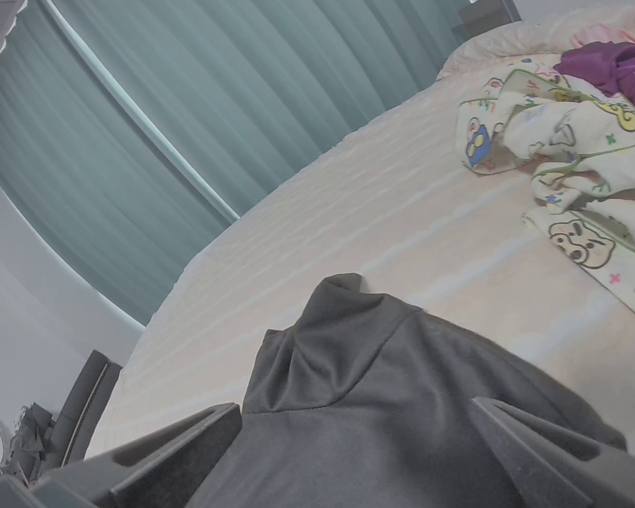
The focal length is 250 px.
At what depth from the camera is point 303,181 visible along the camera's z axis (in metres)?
0.852

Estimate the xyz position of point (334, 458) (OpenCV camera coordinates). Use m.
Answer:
(0.007, 0.129, 0.129)

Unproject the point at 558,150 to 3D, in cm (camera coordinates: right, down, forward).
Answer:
(18.2, -8.7, 13.6)

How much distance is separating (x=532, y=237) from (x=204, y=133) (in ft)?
5.003

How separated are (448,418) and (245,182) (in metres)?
1.502

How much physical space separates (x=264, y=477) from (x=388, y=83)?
1.502m

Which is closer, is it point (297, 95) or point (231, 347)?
point (231, 347)

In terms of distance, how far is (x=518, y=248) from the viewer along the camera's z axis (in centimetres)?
15.3

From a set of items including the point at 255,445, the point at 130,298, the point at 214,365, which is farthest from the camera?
the point at 130,298

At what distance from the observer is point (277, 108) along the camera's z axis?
1219 mm

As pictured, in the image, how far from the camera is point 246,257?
2.008ft

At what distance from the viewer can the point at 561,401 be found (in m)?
0.069

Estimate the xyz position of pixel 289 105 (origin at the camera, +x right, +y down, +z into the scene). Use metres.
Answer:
(-0.156, -0.762, 1.212)

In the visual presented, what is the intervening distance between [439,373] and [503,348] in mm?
41

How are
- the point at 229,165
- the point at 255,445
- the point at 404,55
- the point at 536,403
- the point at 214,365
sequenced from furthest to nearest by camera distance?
the point at 229,165 > the point at 404,55 > the point at 214,365 > the point at 255,445 > the point at 536,403

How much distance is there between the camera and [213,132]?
4.196 ft

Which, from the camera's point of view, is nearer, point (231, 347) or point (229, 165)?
point (231, 347)

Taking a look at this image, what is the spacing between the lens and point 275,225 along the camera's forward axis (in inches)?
25.65

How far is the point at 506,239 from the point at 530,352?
9.8 cm

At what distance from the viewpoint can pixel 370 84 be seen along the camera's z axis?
1148mm

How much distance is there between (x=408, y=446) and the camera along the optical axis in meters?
0.107

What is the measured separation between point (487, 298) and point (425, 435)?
0.324 ft

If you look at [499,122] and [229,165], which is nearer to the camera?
[499,122]
